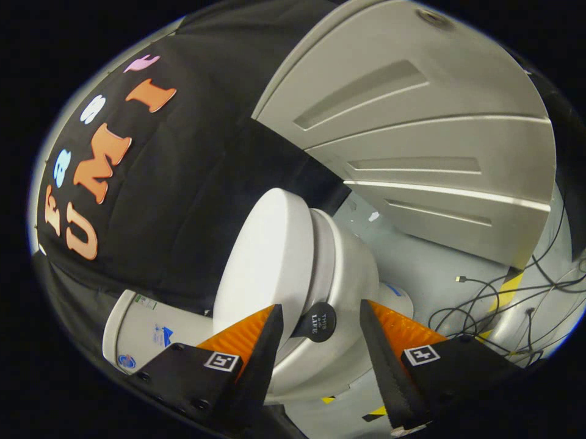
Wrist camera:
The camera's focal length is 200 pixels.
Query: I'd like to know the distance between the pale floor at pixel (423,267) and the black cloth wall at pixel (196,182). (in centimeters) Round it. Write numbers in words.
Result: Ninety-eight centimetres.
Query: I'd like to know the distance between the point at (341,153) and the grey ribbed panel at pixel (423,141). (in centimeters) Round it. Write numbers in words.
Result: Sixteen centimetres.
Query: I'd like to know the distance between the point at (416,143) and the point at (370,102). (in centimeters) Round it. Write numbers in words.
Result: Six centimetres.
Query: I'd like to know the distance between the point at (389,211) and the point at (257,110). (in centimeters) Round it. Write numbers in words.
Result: Thirty-five centimetres.
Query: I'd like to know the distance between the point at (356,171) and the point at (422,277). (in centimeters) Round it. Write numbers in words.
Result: Thirty-four centimetres.
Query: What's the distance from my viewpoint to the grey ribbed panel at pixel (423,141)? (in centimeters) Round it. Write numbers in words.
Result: Fourteen centimetres.
